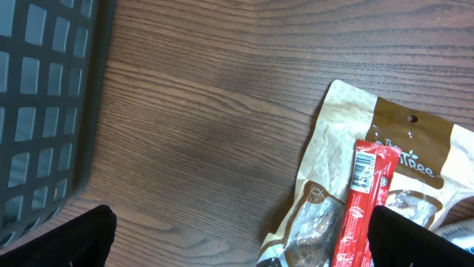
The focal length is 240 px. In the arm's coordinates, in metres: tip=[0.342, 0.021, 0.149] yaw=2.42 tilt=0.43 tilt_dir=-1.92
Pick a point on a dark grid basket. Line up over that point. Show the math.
Dark grid basket: pixel (55, 30)
Going straight down, the gripper lands at: (262, 158)
Gap right in the picture: about -0.157 m
Gap up in the picture: about 0.107 m
Picture right, in the arm's axes = (cos(yaw), sin(yaw)) = (cos(2.42), sin(2.42)) = (-0.751, 0.661)
Picture up, in the arm's axes = (-sin(yaw), cos(yaw)) = (-0.661, -0.751)
Move = gap right * picture right + gap up * picture up = -0.157 * (-0.751, 0.661) + 0.107 * (-0.661, -0.751) = (0.047, -0.184) m
Target = tip + move = (0.342, 0.021) + (0.047, -0.184) = (0.389, -0.163) m
Distance to move = sqrt(0.047^2 + (-0.184)^2) = 0.190 m
Lined up to begin with (within 0.02 m)? 0.190 >= 0.02, so no
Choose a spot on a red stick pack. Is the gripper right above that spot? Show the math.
Red stick pack: pixel (375, 160)
Going straight down, the gripper lands at: (262, 158)
Gap right in the picture: about 0.097 m
Gap up in the picture: about 0.007 m
Picture right, in the arm's axes = (cos(yaw), sin(yaw)) = (cos(2.42), sin(2.42)) = (-0.751, 0.661)
Picture up, in the arm's axes = (-sin(yaw), cos(yaw)) = (-0.661, -0.751)
Move = gap right * picture right + gap up * picture up = 0.097 * (-0.751, 0.661) + 0.007 * (-0.661, -0.751) = (-0.077, 0.059) m
Target = tip + move = (0.342, 0.021) + (-0.077, 0.059) = (0.265, 0.080) m
Distance to move = sqrt((-0.077)^2 + 0.059^2) = 0.097 m
Lined up (within 0.02 m)? 0.097 >= 0.02, so no
